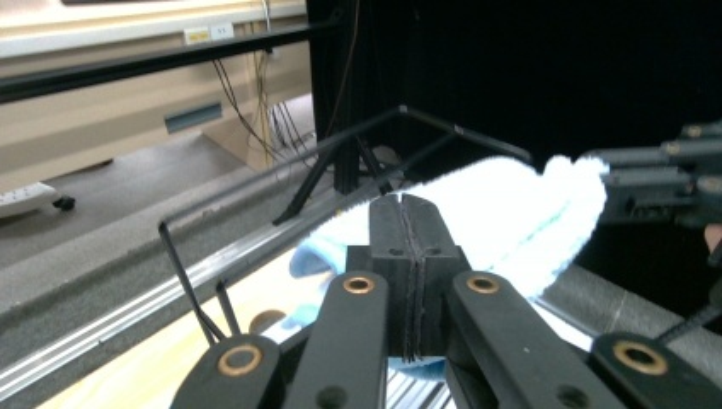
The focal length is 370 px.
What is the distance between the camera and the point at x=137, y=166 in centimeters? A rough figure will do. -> 175 cm
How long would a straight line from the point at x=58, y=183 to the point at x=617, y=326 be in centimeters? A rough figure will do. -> 222 cm
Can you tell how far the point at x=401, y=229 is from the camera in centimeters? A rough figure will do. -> 9 cm
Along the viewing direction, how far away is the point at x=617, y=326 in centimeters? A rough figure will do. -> 112 cm
